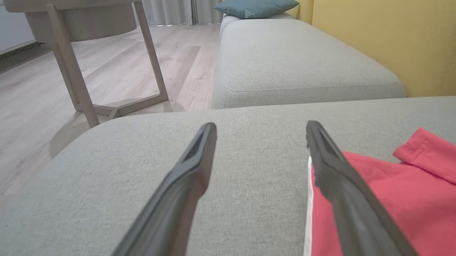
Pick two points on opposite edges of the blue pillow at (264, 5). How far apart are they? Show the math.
True size ≈ 65.4 cm
Opposite edges: (214, 7), (298, 4)
Size in pixels = √((298 - 214)² + (7 - 4)²) = 84 px
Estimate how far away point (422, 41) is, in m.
0.644
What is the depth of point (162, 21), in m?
3.485
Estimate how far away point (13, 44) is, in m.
1.819
